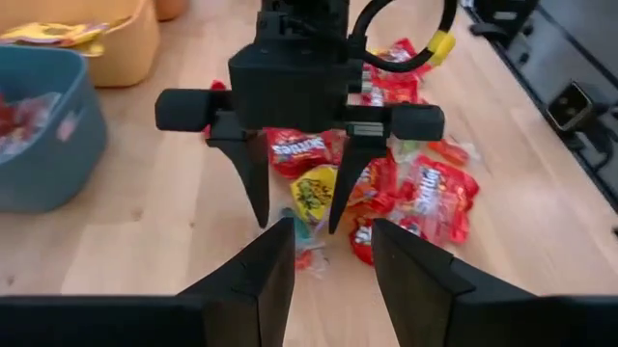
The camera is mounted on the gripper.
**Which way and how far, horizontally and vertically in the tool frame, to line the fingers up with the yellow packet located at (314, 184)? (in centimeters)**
left: 0.8, down: 4.8

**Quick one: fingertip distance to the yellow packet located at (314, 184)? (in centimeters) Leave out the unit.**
17.3

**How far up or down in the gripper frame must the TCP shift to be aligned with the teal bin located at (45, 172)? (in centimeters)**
down: 2.4

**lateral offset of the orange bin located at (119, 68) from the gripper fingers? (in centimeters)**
left: 23.2

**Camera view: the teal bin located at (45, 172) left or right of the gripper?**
left

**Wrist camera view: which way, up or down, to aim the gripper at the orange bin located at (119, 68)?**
up

